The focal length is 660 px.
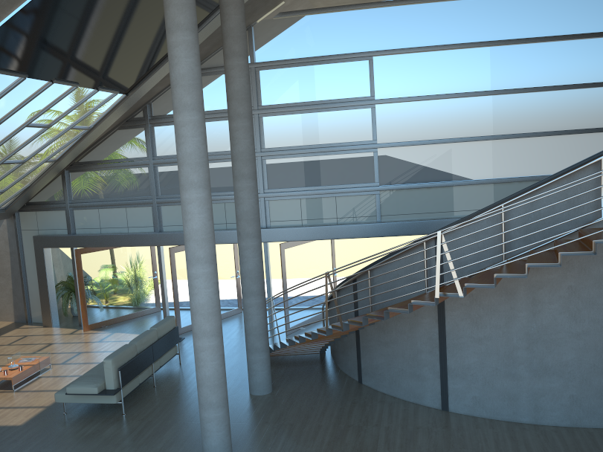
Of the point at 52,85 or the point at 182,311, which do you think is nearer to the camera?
the point at 52,85

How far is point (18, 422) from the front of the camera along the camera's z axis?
9913mm

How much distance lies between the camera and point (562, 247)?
25.2 feet

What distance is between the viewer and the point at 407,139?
541 inches

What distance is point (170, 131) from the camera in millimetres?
14559

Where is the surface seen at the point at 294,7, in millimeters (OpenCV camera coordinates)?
(-152, -4756, 14497)

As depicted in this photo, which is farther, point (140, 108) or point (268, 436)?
point (140, 108)

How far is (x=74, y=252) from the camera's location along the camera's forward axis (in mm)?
15700

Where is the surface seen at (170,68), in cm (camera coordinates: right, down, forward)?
(-155, -187, 781)

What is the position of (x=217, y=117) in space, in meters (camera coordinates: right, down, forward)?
(-1.82, -2.34, 14.24)

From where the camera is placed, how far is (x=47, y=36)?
9.02 meters

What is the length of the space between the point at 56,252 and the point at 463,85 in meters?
11.6

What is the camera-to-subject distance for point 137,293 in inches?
648

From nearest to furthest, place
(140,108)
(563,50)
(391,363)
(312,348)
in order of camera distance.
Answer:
(391,363) → (312,348) → (563,50) → (140,108)

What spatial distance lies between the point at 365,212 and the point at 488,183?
2.55 meters

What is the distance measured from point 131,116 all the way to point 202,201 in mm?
7565

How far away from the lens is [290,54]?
45.3ft

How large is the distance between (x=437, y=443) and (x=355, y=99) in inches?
297

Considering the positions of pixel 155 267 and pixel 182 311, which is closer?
pixel 182 311

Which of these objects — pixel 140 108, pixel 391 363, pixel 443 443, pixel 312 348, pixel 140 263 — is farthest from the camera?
pixel 140 263

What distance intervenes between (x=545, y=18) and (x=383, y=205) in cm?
486

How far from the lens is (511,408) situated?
354 inches

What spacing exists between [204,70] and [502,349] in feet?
28.4
